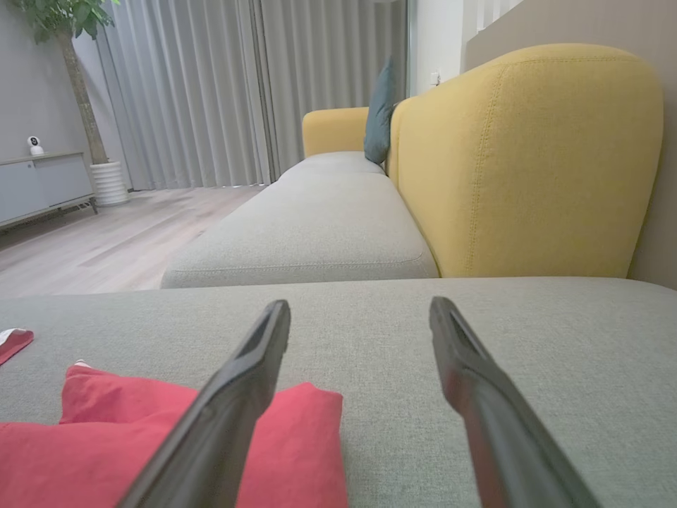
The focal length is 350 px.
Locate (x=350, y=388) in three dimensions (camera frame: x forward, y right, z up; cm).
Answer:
(26.5, 1.0, -10.5)

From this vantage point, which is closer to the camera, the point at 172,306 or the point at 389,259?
the point at 172,306

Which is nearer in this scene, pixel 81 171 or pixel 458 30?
pixel 458 30

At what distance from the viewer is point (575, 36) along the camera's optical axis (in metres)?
0.776

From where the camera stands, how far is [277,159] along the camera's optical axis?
12.465 feet

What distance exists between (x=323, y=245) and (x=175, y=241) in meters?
1.622

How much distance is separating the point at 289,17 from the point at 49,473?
3.960m

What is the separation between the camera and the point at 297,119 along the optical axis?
3.668 metres

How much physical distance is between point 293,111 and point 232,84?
638 mm

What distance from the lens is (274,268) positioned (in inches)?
26.20

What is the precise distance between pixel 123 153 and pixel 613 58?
171.20 inches

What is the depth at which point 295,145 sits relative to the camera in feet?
12.300

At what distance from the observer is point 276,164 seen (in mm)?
3822

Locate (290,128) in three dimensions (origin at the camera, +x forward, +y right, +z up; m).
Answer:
(3.701, -0.483, 1.282)

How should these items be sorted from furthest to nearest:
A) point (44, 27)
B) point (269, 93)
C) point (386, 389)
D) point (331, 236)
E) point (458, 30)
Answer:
point (269, 93) > point (44, 27) > point (458, 30) > point (331, 236) > point (386, 389)

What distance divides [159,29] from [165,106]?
67.8 cm

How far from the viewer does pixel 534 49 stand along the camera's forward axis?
20.58 inches

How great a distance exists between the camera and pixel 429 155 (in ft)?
2.749

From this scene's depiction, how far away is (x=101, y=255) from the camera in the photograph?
1910 mm

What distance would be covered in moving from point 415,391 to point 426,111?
2.624 feet

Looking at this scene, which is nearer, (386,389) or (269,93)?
(386,389)

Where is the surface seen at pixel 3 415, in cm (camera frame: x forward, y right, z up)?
(27.2, -27.1, -12.9)

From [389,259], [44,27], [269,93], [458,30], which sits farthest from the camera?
[269,93]
